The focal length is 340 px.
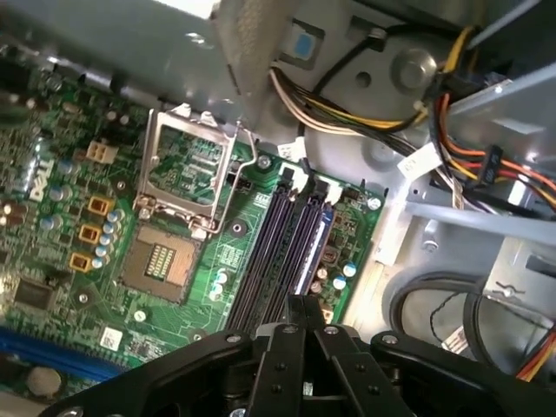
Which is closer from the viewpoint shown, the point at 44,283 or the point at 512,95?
the point at 512,95

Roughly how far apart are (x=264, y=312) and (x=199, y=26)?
17.3cm

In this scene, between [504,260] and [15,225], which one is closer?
[504,260]

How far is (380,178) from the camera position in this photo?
0.726ft

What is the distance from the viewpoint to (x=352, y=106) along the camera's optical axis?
0.708ft

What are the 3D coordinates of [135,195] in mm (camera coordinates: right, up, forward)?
(-86, 10, 207)

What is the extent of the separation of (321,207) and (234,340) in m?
0.11

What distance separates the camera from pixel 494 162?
18.7cm

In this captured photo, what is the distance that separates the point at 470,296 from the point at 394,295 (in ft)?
0.15

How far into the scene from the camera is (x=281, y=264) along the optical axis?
0.685 feet

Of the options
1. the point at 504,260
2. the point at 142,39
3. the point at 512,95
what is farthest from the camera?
the point at 504,260

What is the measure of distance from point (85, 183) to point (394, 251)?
197 millimetres

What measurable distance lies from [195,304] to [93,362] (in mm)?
73

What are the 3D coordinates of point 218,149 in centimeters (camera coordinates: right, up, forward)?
(-3.6, 3.8, 20.7)

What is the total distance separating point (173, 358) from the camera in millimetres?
97

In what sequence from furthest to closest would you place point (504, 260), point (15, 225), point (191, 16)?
point (15, 225), point (504, 260), point (191, 16)

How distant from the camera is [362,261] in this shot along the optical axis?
0.740ft

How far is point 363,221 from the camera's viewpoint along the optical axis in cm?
21.4

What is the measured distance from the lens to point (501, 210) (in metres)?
0.20

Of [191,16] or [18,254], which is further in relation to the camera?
[18,254]

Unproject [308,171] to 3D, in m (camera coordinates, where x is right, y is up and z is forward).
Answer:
(0.018, 0.024, 0.203)

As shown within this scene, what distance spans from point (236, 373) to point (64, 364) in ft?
0.54

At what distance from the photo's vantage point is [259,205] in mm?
211
